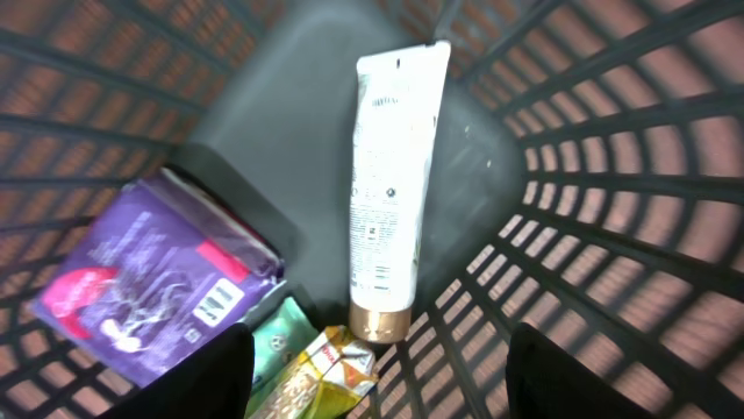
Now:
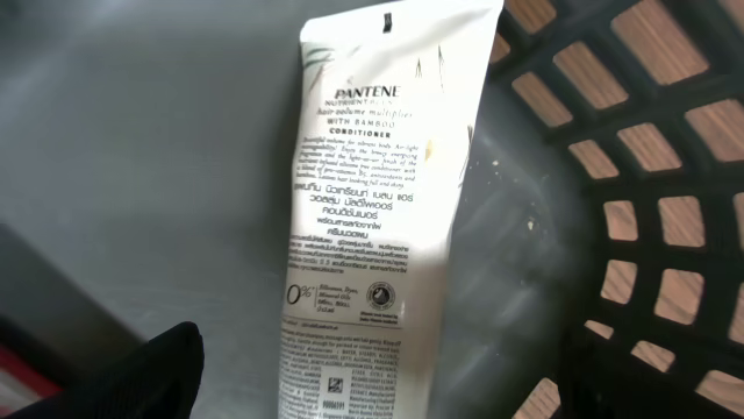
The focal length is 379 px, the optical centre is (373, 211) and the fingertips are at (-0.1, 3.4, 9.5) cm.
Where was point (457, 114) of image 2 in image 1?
[425, 110]
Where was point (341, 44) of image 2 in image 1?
[375, 76]
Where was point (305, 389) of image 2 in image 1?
[360, 232]
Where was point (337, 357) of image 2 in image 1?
[373, 219]
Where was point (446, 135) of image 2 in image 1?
[420, 122]
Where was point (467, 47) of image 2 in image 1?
[431, 75]
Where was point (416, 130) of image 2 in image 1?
[405, 121]
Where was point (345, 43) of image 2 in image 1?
[377, 75]
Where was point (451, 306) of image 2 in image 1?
[442, 210]
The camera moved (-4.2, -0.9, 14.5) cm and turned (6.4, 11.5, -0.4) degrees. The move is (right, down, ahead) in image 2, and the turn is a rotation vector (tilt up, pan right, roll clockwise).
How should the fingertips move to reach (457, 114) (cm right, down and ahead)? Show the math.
Match in image 1: (425, 110)
Lens distortion: small
Corrected for the turn = (425, 110) rotated by (-6.4, -11.5, 0.4) degrees = (349, 155)
Shift in x = 349 − 457 = -108 px
Pixels from centre = 349 − 373 = -24 px
Depth = (focal length × move right − pixels from centre × move ahead) ÷ shift = (379 × (-4.2) − (-24) × 14.5) ÷ (-108) = (-1591.8 − (-348)) ÷ (-108) = -1243.8 ÷ (-108) = 11.5 cm
Right of the camera = (x − centre x) × depth ÷ focal length = (457 − 373) × 11.5 ÷ 379 = 2.5 cm
Down from the camera = (y − centre y) × depth ÷ focal length = (114 − 211) × 11.5 ÷ 379 = -2.9 cm
Offset = (right, down, depth) − fingertips = (2.5, -2.9, 11.5) − (-0.1, 3.4, 9.5) = (2.6, -6.3, 2.0) cm
Would the fingertips close on that exact spot? no
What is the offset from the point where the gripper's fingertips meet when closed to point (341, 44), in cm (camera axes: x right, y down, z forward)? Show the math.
Match in image 1: (375, 76)
Lens distortion: small
Corrected for the turn = (375, 76) rotated by (-6.4, -11.5, 0.4) degrees = (300, 120)
Shift in y = 120 − 44 = 76 px
Pixels from centre = 120 − 211 = -91 px
Depth = (focal length × move down − pixels from centre × move ahead) ÷ shift = (379 × (-0.9) − (-91) × 14.5) ÷ 76 = (-341.1 − (-1319.5)) ÷ 76 = 978.4 ÷ 76 = 12.9 cm
Right of the camera = (x − centre x) × depth ÷ focal length = (341 − 373) × 12.9 ÷ 379 = -1.1 cm
Down from the camera = (y − centre y) × depth ÷ focal length = (44 − 211) × 12.9 ÷ 379 = -5.7 cm
Offset = (right, down, depth) − fingertips = (-1.1, -5.7, 12.9) − (-0.1, 3.4, 9.5) = (-1.0, -9.1, 3.4) cm
Would the fingertips close on that exact spot? no
